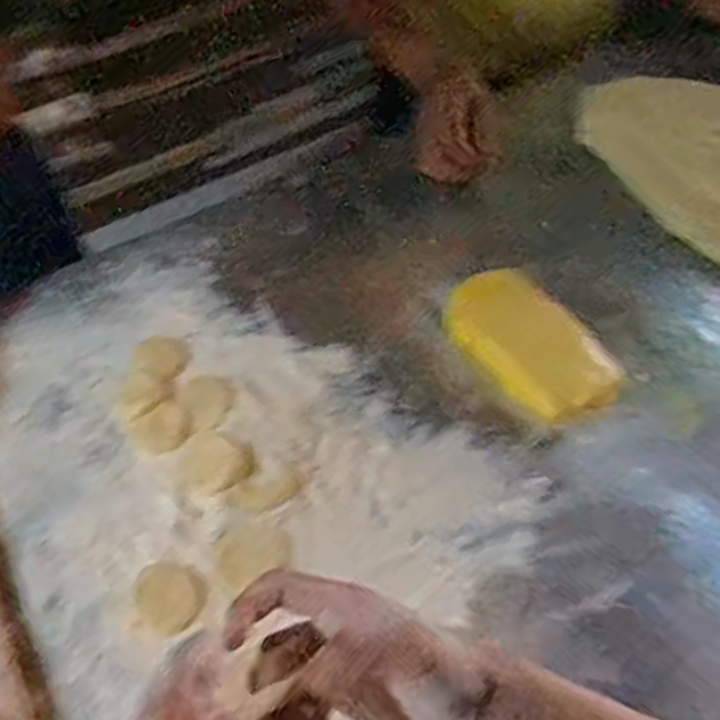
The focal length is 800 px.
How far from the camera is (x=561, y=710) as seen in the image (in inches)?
17.85

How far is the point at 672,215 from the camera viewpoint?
0.84 metres

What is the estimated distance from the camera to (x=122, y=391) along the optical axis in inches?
27.02

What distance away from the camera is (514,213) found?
2.577 ft

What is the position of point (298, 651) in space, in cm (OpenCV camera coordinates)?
(-3.6, 15.7, 46.2)

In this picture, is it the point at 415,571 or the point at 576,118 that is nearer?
the point at 415,571

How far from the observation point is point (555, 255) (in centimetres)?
79.5

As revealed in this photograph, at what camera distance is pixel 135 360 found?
27.82 inches

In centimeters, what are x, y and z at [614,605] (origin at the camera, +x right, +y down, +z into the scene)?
(17.2, 16.6, 61.8)

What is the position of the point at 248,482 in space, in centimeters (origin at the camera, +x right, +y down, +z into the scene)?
(-8.8, 9.4, 63.4)

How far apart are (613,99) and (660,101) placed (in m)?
0.04

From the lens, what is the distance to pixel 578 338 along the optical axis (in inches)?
28.68

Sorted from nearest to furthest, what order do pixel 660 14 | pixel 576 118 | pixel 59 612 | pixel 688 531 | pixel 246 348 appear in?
pixel 59 612 < pixel 688 531 < pixel 246 348 < pixel 576 118 < pixel 660 14

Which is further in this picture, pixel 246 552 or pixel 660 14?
pixel 660 14

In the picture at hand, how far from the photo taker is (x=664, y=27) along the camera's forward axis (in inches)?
41.19

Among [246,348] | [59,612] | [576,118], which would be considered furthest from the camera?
[576,118]

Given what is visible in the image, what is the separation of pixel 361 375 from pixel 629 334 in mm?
244

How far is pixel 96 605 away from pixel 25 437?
160 millimetres

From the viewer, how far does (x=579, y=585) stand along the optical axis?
2.060ft

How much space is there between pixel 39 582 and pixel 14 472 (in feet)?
0.33

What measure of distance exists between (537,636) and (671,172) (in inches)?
19.70

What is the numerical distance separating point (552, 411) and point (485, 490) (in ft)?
0.31

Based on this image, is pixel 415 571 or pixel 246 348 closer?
pixel 415 571
